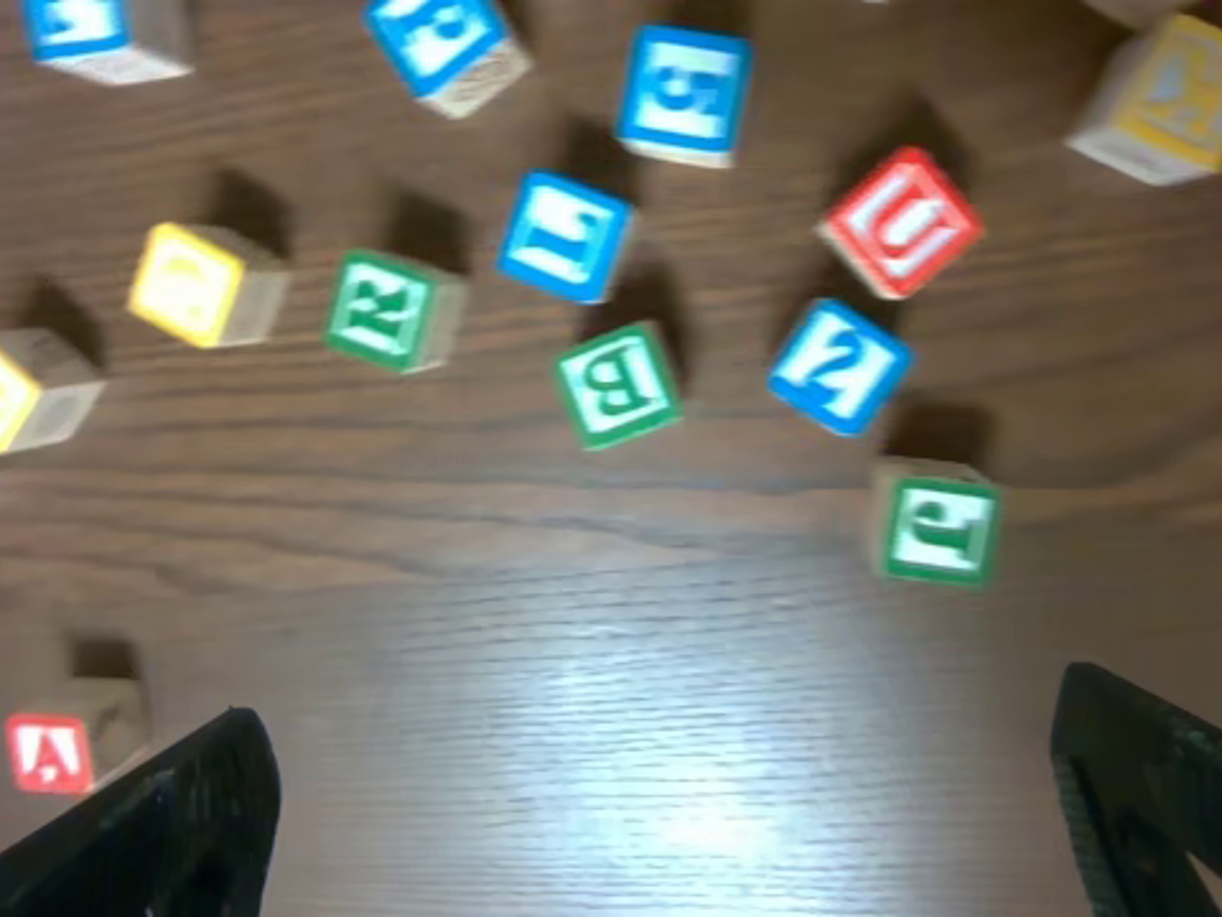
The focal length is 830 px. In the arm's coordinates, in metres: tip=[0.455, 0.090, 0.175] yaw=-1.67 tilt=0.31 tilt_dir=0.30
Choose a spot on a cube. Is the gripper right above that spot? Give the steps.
Cube: at (902, 227)
Where the gripper would land: (708, 482)
Gap right in the picture ≈ 0.053 m
Gap up in the picture ≈ 0.078 m
Picture right, in the arm's axes = (cos(yaw), sin(yaw)) = (cos(-1.67), sin(-1.67)) = (-0.099, -0.995)
Picture up, in the arm's axes = (-sin(yaw), cos(yaw)) = (0.995, -0.099)
Move = gap right × picture right + gap up × picture up = 0.053 × (-0.099, -0.995) + 0.078 × (0.995, -0.099) = (0.072, -0.060) m
Goal = tip + move = (0.455, 0.090) + (0.072, -0.060) = (0.527, 0.030) m
Length of the move = √(0.072² + (-0.060)²) = 0.094 m
Lined up (within 0.02 m)? 0.094 ≥ 0.02, so no
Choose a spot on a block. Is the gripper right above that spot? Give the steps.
Block: at (1190, 80)
Where the gripper would land: (708, 482)
Gap right in the picture ≈ 0.121 m
Gap up in the picture ≈ 0.114 m
Picture right, in the arm's axes = (cos(yaw), sin(yaw)) = (cos(-1.67), sin(-1.67)) = (-0.099, -0.995)
Picture up, in the arm's axes = (-sin(yaw), cos(yaw)) = (0.995, -0.099)
Move = gap right × picture right + gap up × picture up = 0.121 × (-0.099, -0.995) + 0.114 × (0.995, -0.099) = (0.101, -0.132) m
Goal = tip + move = (0.455, 0.090) + (0.101, -0.132) = (0.556, -0.042) m
Length of the move = √(0.101² + (-0.132)²) = 0.166 m
Lined up (within 0.02 m)? 0.166 ≥ 0.02, so no
